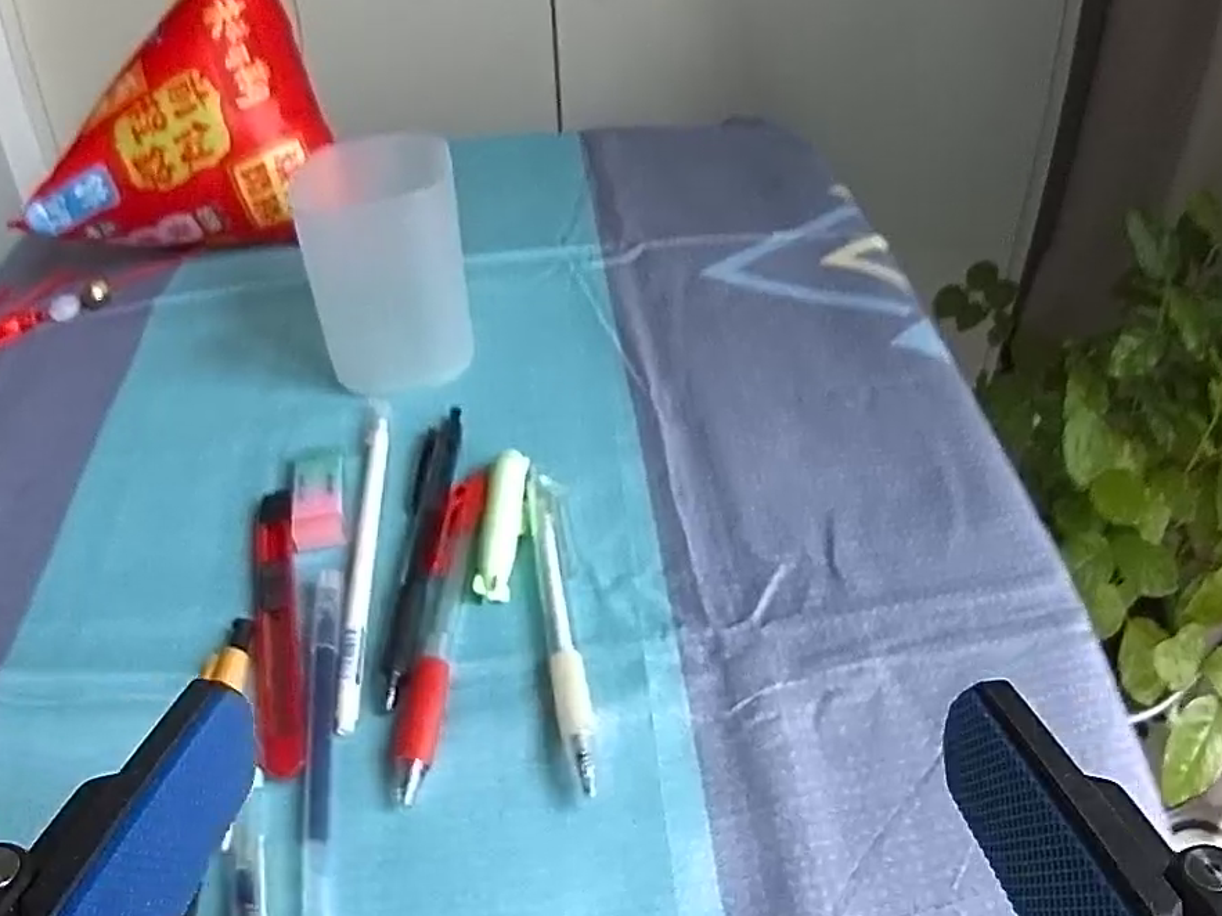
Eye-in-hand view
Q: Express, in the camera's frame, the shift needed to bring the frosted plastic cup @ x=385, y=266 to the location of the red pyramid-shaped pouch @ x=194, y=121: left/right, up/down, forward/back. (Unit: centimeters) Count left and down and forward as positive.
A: 13.3, -10.3, 7.3
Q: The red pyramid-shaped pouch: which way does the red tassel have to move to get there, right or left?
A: right
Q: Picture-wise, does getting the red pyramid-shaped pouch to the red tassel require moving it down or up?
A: down
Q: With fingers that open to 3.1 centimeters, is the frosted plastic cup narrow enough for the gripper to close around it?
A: No.
